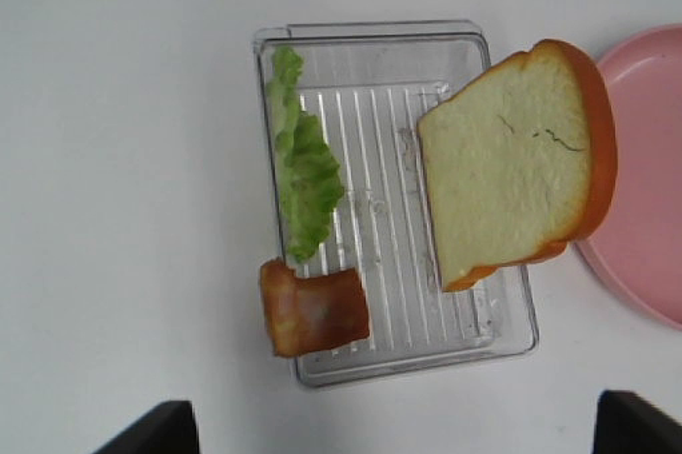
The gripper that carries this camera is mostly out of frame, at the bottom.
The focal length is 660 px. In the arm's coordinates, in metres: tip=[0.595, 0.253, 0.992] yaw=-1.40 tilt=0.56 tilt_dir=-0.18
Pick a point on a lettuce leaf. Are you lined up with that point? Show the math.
Lettuce leaf: at (310, 187)
Spot straight below the gripper: (283, 394)
Offset right in the picture ≈ 0.010 m
Offset up in the picture ≈ 0.120 m
Picture right, in the arm's axes = (cos(yaw), sin(yaw)) = (cos(-1.40), sin(-1.40)) = (0.170, -0.985)
Picture up, in the arm's axes = (-sin(yaw), cos(yaw)) = (0.985, 0.170)
Move = offset right × picture right + offset up × picture up = 0.010 × (0.170, -0.985) + 0.120 × (0.985, 0.170) = (0.120, 0.011) m
Target = tip + move = (0.595, 0.253) + (0.120, 0.011) = (0.715, 0.264) m
Distance to move = √(0.120² + 0.011²) = 0.121 m
Lined up (within 0.02 m)? 0.121 ≥ 0.02, so no
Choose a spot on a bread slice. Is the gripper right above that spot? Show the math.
Bread slice: at (521, 150)
Spot straight below the gripper: (283, 394)
Offset right in the picture ≈ 0.103 m
Offset up in the picture ≈ 0.123 m
Picture right, in the arm's axes = (cos(yaw), sin(yaw)) = (cos(-1.40), sin(-1.40)) = (0.170, -0.985)
Picture up, in the arm's axes = (-sin(yaw), cos(yaw)) = (0.985, 0.170)
Move = offset right × picture right + offset up × picture up = 0.103 × (0.170, -0.985) + 0.123 × (0.985, 0.170) = (0.139, -0.081) m
Target = tip + move = (0.595, 0.253) + (0.139, -0.081) = (0.734, 0.172) m
Distance to move = √(0.139² + (-0.081)²) = 0.161 m
Lined up (within 0.02 m)? 0.161 ≥ 0.02, so no
